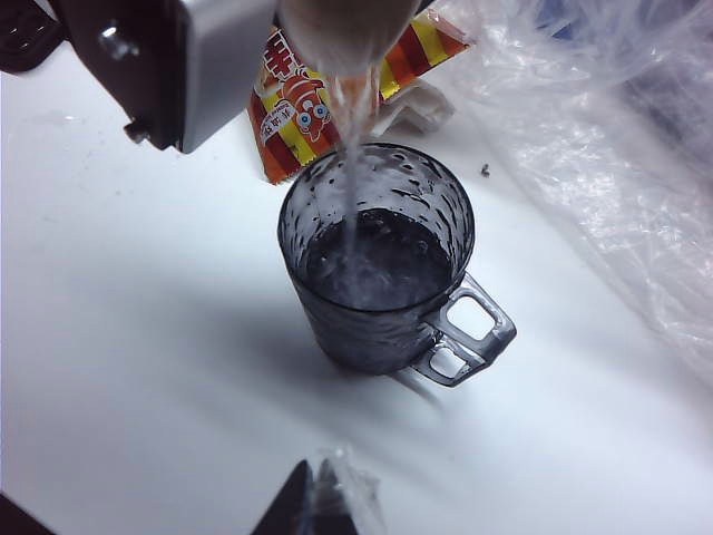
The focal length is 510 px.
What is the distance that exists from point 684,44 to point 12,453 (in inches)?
15.38

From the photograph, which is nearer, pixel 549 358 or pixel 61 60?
pixel 549 358

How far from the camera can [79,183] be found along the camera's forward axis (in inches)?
12.65

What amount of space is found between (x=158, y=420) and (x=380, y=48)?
210 mm

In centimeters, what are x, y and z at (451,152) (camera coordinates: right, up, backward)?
(5.7, 7.3, -32.6)

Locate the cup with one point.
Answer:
(380, 269)

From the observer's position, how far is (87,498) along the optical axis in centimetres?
24.3

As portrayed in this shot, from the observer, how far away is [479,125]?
1.089ft

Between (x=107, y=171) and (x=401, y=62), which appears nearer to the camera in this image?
(x=401, y=62)

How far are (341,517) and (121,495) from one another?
0.213 meters

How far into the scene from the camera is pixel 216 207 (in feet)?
1.021

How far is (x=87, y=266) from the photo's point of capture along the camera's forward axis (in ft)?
0.971

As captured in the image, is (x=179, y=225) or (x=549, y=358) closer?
(x=549, y=358)

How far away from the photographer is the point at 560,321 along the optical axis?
0.905 ft

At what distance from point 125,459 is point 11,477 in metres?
0.056

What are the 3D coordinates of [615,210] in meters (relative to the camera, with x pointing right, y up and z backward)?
(0.149, 0.033, -0.300)

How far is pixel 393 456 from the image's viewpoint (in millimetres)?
248

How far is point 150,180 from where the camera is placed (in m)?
0.321
